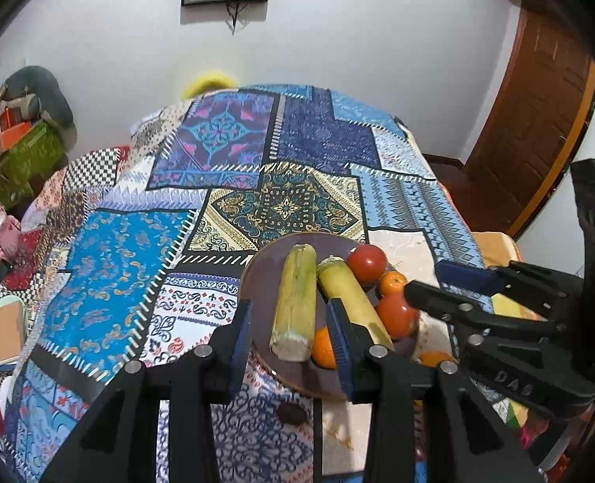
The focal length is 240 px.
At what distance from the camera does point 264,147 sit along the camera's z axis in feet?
1.283

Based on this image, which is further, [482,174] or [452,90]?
[482,174]

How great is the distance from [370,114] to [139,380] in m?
0.632

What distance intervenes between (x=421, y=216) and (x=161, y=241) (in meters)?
0.390

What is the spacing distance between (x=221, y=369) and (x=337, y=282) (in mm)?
180

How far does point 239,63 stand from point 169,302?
122.1cm

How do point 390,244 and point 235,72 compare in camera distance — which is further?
point 235,72

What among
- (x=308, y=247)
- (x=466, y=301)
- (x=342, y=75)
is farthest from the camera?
(x=342, y=75)

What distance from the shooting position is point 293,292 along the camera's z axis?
0.672 ft

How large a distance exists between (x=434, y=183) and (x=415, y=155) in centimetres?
10.4

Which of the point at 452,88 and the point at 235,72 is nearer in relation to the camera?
the point at 235,72

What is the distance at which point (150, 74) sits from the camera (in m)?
0.826

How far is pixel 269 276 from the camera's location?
0.242m

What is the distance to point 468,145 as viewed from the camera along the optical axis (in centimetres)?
169.1

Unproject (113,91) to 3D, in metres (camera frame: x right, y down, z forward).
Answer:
(-0.955, -0.795, 0.793)

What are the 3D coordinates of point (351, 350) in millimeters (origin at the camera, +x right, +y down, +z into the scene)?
(19, 38, 77)

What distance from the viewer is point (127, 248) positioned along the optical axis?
0.261 m

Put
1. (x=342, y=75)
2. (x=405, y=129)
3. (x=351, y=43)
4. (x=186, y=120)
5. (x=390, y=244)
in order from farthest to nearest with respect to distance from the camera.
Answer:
(x=342, y=75)
(x=351, y=43)
(x=405, y=129)
(x=186, y=120)
(x=390, y=244)

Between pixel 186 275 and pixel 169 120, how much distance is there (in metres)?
0.407

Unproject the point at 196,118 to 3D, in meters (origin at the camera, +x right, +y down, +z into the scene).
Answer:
(-0.197, -0.243, 0.403)

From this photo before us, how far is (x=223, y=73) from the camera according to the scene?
3.178 feet

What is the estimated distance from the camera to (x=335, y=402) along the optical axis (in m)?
0.174

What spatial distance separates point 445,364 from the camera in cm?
6.3
